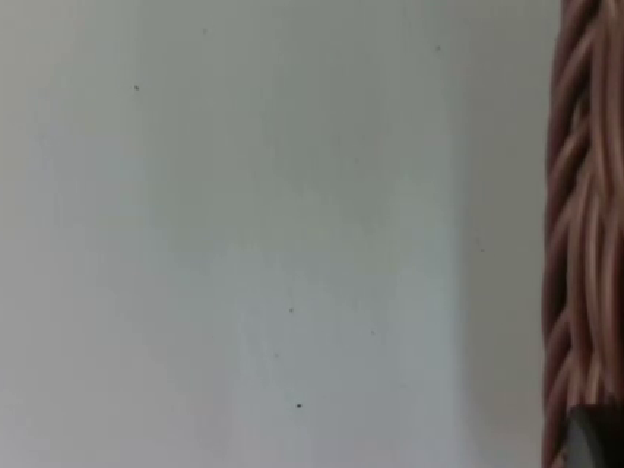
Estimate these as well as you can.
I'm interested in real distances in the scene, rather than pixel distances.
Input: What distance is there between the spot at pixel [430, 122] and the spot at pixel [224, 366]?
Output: 8.4 centimeters
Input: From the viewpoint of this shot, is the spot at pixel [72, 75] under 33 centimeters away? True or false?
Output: True
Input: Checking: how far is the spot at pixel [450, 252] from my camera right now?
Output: 24.7 centimeters
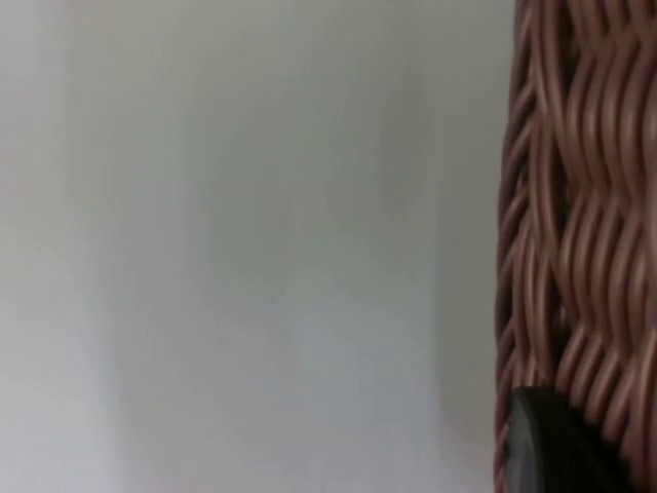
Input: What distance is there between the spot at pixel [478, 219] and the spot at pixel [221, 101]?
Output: 10.5 centimeters
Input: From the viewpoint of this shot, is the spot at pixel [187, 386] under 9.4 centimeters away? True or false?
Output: False
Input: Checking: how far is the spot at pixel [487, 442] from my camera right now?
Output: 25.1 centimeters
